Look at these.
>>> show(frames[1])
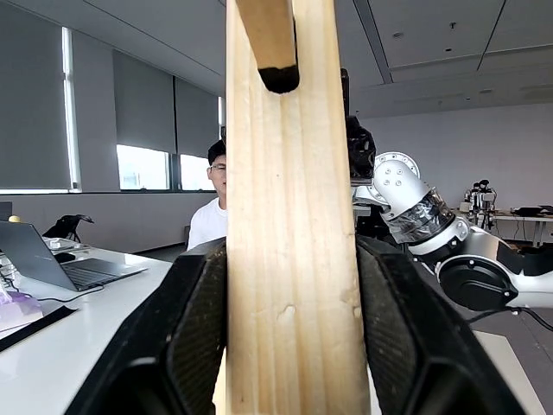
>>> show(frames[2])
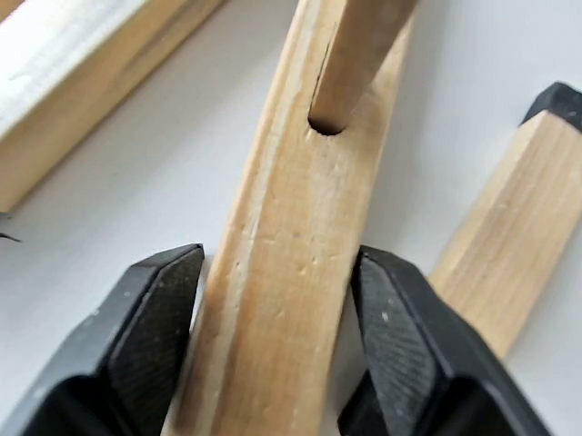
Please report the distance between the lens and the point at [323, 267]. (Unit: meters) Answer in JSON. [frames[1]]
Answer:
{"value_m": 0.078}
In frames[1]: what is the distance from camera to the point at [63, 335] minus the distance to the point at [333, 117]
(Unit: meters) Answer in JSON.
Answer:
{"value_m": 0.484}
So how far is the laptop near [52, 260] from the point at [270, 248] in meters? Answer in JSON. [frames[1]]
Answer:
{"value_m": 0.941}
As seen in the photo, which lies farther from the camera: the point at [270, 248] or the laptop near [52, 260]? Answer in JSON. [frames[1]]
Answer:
{"value": "laptop near [52, 260]"}
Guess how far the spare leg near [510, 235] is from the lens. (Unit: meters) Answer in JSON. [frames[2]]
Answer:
{"value_m": 0.096}
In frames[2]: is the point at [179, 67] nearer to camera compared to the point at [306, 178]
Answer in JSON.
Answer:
{"value": false}
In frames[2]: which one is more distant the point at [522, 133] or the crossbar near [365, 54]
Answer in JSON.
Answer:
{"value": "point at [522, 133]"}
